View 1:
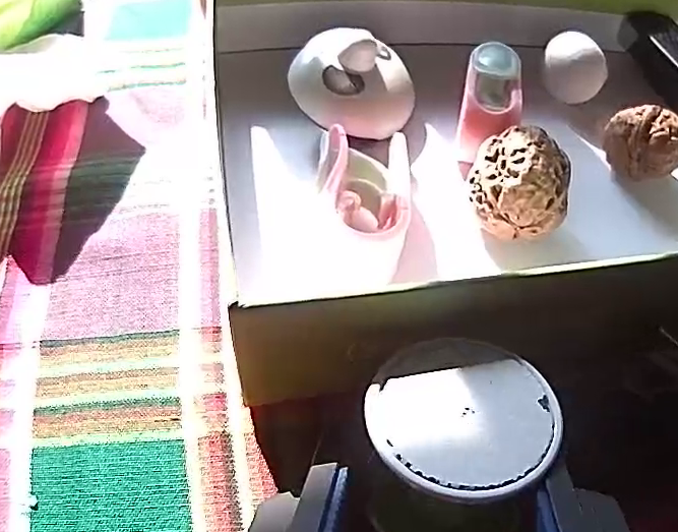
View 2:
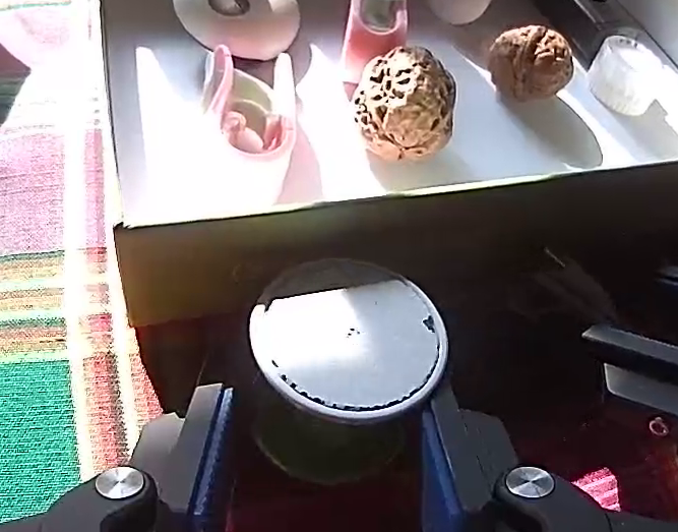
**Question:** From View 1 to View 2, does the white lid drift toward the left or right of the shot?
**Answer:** Left

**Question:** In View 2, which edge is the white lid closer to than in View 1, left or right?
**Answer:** Left

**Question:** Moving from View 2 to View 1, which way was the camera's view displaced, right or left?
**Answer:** Left

